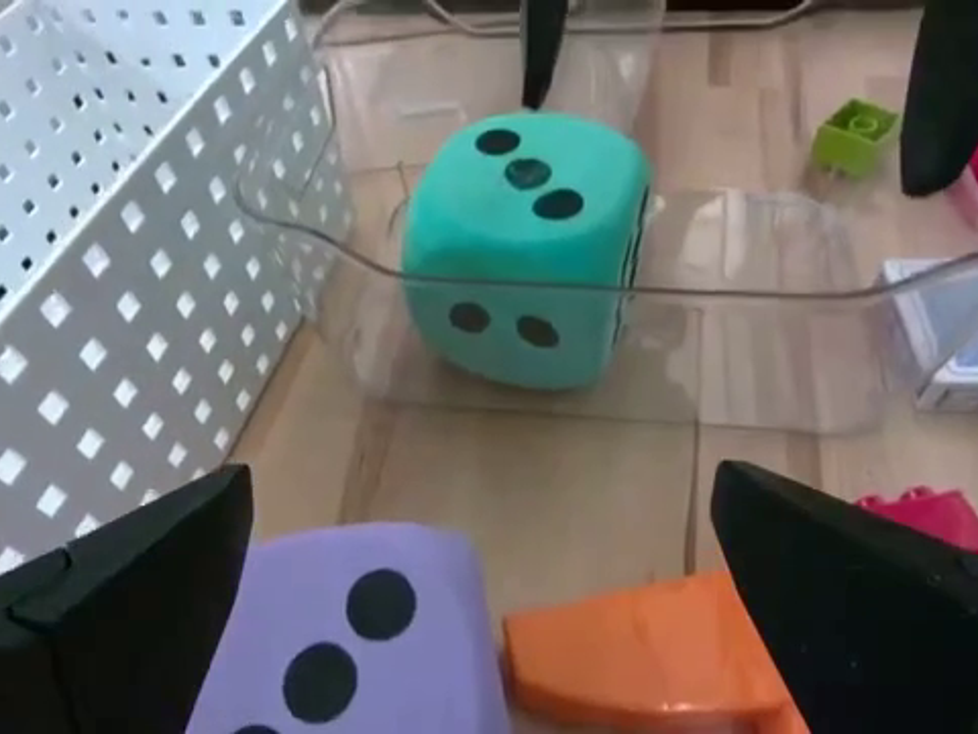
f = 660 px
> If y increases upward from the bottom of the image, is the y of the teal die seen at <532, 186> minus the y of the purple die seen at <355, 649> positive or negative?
positive
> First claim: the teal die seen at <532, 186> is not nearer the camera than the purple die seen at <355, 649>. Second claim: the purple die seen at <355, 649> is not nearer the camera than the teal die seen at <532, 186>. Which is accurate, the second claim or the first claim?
the first claim
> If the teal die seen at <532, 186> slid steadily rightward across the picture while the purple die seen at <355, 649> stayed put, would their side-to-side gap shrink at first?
no
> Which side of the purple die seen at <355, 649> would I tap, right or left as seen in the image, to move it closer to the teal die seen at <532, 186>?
left
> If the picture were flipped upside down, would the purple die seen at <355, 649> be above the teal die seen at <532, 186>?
yes
